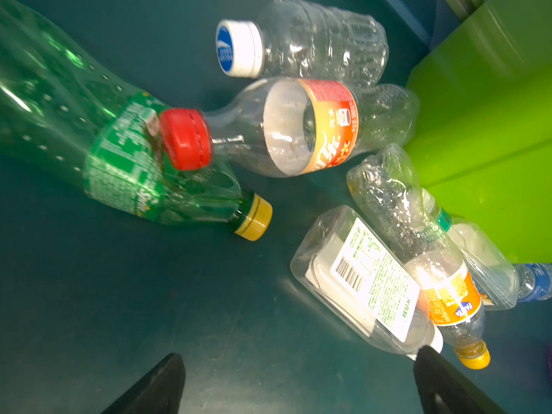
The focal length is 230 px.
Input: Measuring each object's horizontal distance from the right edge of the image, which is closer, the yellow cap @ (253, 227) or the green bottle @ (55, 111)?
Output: The yellow cap.
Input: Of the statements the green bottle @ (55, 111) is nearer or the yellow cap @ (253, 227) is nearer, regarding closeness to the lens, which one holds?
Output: The green bottle is nearer.
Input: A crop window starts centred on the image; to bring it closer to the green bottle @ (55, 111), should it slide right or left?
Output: Left.
